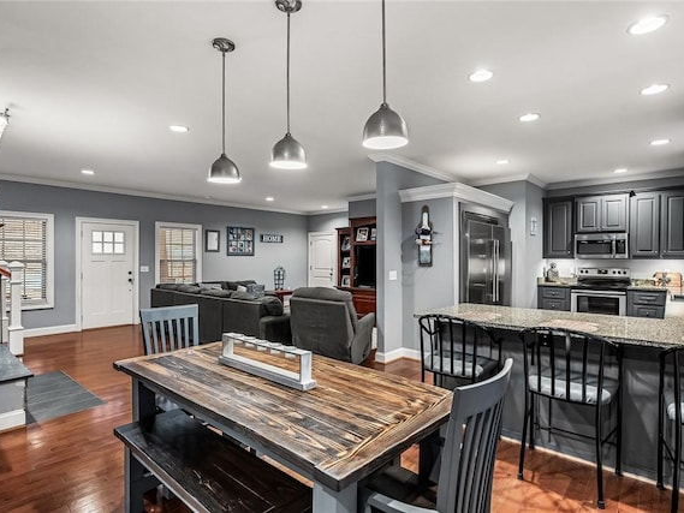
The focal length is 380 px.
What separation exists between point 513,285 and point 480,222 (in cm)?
159

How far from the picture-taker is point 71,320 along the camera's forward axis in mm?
6525

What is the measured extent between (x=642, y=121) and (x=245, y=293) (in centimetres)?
476

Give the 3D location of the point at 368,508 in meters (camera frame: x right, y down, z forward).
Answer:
(0.08, 0.79, 1.20)

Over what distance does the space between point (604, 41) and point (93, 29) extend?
2.98 metres

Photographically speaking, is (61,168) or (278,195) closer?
(61,168)

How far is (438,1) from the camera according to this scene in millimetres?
1925

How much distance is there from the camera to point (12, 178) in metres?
5.97

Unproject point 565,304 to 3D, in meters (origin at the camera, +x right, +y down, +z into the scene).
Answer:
(3.42, 0.74, 5.86)

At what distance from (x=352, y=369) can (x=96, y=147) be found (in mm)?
4342

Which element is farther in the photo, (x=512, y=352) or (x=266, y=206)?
(x=266, y=206)

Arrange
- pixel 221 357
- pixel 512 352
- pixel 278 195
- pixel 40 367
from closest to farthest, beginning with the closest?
pixel 221 357, pixel 512 352, pixel 40 367, pixel 278 195

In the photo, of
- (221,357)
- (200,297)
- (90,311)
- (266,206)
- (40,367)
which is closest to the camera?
(221,357)

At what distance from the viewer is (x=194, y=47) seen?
7.70 feet

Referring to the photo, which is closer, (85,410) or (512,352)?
(512,352)

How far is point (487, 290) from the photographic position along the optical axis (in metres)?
5.23

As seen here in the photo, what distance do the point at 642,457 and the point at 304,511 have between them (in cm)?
213

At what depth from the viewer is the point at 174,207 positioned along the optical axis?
796 cm

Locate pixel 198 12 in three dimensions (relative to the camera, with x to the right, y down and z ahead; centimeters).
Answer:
(-75, -129, 201)

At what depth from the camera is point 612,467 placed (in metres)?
2.37

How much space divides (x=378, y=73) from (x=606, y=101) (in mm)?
1975

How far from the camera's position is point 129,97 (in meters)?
3.09

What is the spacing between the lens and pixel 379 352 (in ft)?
16.0
